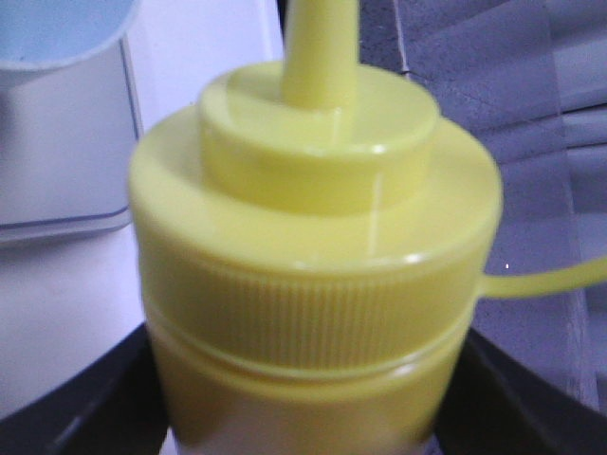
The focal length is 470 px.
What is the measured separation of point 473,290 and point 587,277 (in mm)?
25

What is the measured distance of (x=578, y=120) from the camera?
78.4 cm

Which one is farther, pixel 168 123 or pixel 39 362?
pixel 39 362

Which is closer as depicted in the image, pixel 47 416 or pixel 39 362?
pixel 47 416

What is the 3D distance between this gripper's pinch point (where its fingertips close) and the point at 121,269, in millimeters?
146

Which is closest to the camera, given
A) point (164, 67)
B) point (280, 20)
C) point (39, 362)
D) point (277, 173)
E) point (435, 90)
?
point (277, 173)

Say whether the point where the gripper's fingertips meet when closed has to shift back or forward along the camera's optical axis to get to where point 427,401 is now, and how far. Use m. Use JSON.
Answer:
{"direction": "back", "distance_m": 0.038}

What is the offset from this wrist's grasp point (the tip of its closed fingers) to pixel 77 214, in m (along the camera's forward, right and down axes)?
(0.063, -0.088, -0.033)

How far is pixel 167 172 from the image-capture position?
0.071m

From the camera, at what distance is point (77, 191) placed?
0.593 feet

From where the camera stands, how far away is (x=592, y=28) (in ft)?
2.562

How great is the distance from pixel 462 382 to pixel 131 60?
187mm

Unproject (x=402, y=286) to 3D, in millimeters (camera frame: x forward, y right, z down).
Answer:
(60, 13, 9)

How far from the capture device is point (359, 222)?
64 mm

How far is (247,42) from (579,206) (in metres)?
0.725

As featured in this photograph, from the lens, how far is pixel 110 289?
0.225 meters

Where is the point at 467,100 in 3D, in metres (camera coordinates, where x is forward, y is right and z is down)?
(0.382, 0.135, -0.094)

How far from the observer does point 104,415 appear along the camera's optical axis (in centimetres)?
7.3

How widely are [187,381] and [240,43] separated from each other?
0.284 m

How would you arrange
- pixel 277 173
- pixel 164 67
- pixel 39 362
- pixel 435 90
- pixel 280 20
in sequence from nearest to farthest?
pixel 277 173 < pixel 39 362 < pixel 164 67 < pixel 435 90 < pixel 280 20

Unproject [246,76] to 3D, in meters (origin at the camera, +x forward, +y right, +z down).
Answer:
(0.078, -0.009, -0.023)

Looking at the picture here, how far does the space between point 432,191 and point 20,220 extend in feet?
0.491

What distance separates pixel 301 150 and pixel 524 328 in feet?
1.503

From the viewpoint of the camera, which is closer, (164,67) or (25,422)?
(25,422)

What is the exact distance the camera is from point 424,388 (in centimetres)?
7.6

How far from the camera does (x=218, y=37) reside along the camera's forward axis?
30.2cm

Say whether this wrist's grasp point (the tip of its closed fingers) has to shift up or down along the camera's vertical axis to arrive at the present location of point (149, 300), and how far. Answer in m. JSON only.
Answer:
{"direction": "up", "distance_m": 0.019}
